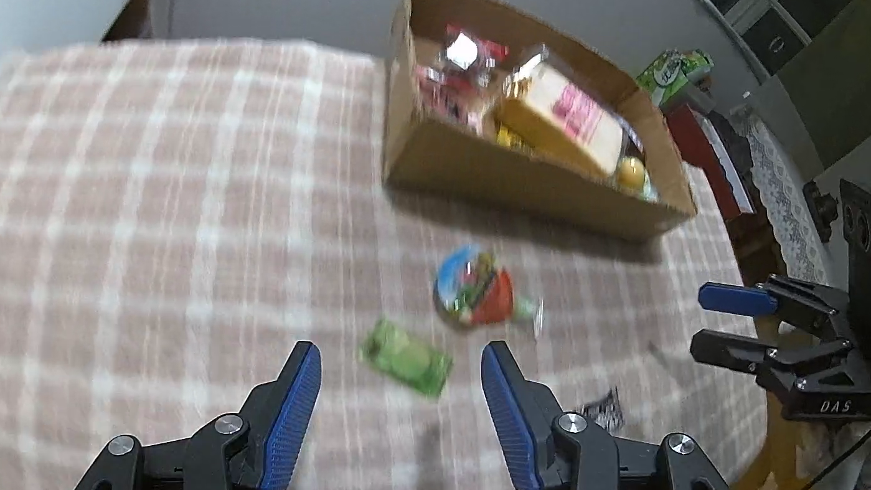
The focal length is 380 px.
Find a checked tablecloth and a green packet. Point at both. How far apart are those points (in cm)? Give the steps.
Checked tablecloth: at (130, 223), depth ≈ 16.4 cm
Green packet: at (406, 359), depth ≈ 18.9 cm
Offset in the image plane ≈ 16.0 cm
Depth offset = 18.9 − 16.4 = 2.5 cm
Total distance = √(offset in the image plane² + depth offset²) = √(16.0² + 2.5²) = 16.2 cm
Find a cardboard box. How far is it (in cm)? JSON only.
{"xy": [534, 185], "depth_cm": 21.5}
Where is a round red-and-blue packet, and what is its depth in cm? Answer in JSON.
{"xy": [475, 289], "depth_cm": 20.0}
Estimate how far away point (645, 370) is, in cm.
24.6
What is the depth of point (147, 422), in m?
0.132
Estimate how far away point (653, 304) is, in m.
0.278
